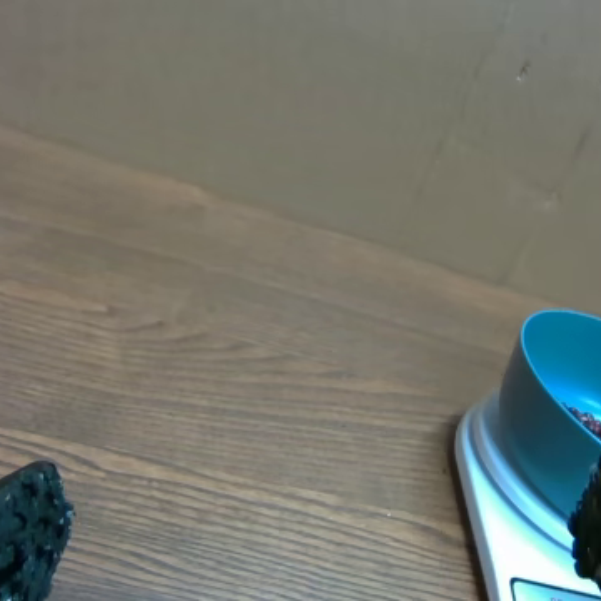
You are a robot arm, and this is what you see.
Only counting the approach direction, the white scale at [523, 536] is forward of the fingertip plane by 14.5 cm.
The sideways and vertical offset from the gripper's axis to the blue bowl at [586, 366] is 18.5 cm to the right and 14.3 cm down.
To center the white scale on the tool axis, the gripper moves 10.7 cm to the right and 18.0 cm down.
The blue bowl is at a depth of 39.5 cm.
